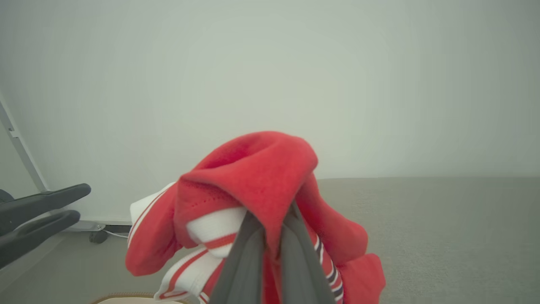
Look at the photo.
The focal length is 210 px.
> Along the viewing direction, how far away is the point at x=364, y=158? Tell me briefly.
Maybe 73.5 centimetres.
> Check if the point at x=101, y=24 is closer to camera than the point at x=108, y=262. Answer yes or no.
Yes
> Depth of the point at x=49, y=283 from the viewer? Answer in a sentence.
Its depth is about 74.9 centimetres.
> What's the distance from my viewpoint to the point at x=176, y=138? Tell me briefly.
75.7 centimetres from the camera.
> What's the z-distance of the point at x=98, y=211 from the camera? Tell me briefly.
93.4 centimetres or so.
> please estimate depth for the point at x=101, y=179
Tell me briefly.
Depth: 85.6 centimetres.
